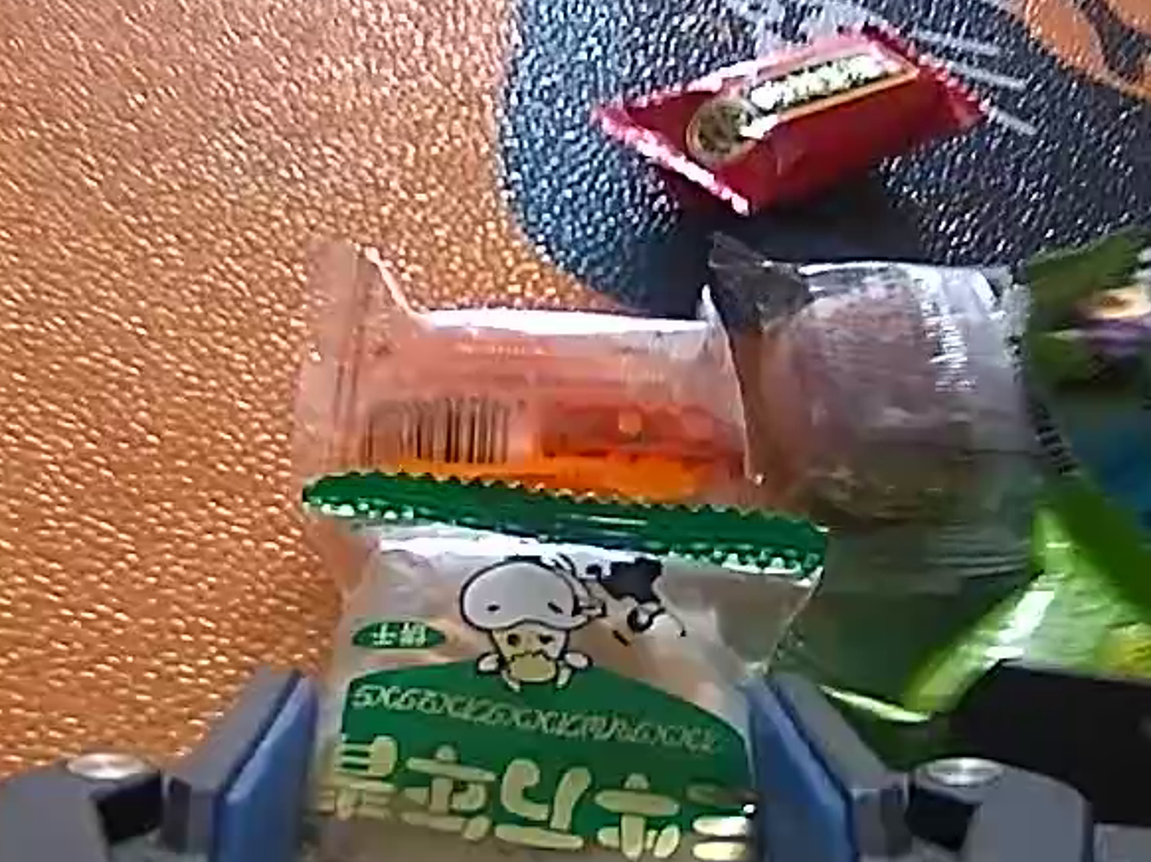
If a wiper moved leftward across the whole photo, which would it pass later, the red candy bar or the orange jelly cup? Answer: The orange jelly cup
For a person facing the camera, which one is on their right, the red candy bar or the orange jelly cup? Answer: The orange jelly cup
